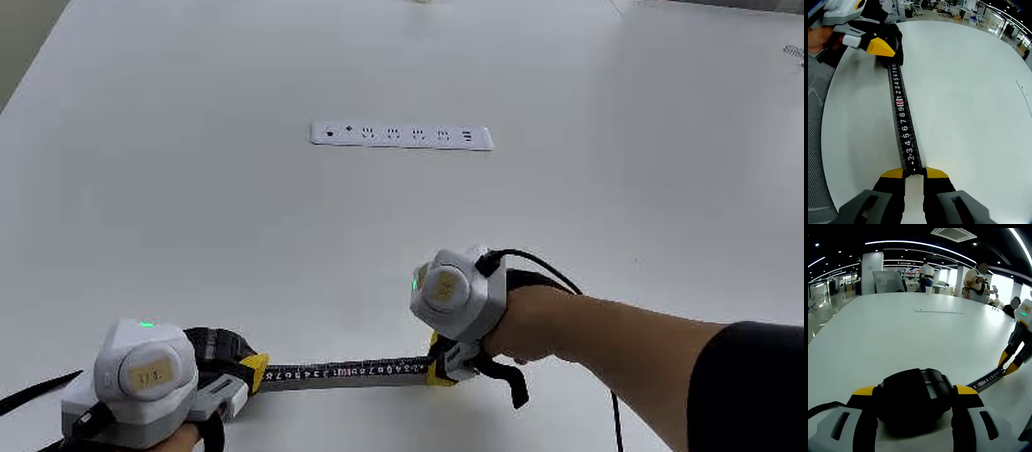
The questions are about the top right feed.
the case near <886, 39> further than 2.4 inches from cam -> yes
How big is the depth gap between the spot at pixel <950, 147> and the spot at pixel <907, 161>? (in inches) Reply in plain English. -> Along the optical axis, the spot at pixel <950, 147> lies beyond the spot at pixel <907, 161> by 1.0 inches.
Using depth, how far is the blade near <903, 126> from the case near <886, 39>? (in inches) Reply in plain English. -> The actual distance between the blade near <903, 126> and the case near <886, 39> is close to 6.3 inches.
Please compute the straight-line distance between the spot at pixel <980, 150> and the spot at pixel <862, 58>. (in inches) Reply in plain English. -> Between the spot at pixel <980, 150> and the spot at pixel <862, 58>, the distance is 13.0 inches.
